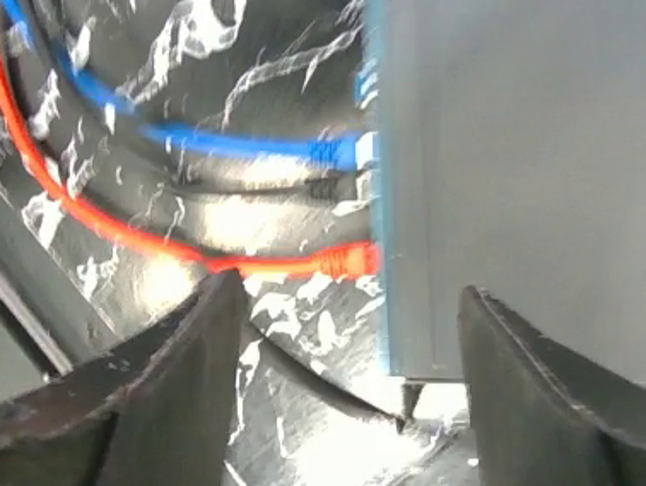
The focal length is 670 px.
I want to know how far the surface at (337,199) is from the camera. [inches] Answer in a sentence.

The surface at (337,199) is at a depth of 11.3 in.

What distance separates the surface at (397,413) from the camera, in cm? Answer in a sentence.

The depth of the surface at (397,413) is 28.6 cm.

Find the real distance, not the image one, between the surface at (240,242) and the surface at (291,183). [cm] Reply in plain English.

Straight-line distance, the surface at (240,242) to the surface at (291,183): 3.5 cm.

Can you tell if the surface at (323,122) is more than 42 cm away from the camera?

no

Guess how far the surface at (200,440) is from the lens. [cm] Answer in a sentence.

In this image, the depth of the surface at (200,440) is roughly 11.3 cm.

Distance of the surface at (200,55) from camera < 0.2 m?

no

